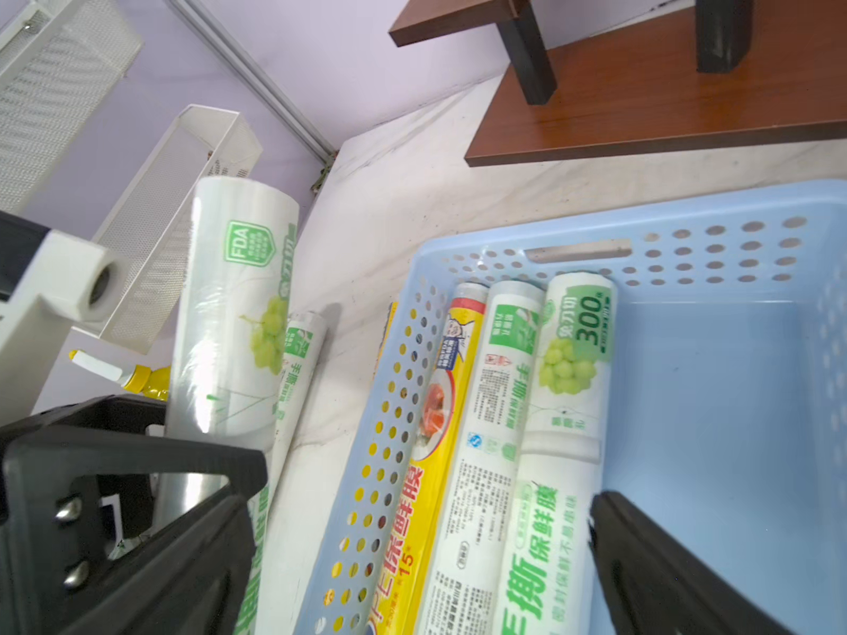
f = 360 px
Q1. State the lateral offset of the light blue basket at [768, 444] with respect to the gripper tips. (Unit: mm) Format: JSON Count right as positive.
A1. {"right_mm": 189}

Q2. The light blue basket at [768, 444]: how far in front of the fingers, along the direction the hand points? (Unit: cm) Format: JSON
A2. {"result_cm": 8.1}

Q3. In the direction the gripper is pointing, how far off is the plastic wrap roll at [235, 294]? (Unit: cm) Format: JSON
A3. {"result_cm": 8.3}

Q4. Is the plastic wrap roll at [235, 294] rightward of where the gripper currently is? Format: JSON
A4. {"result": false}

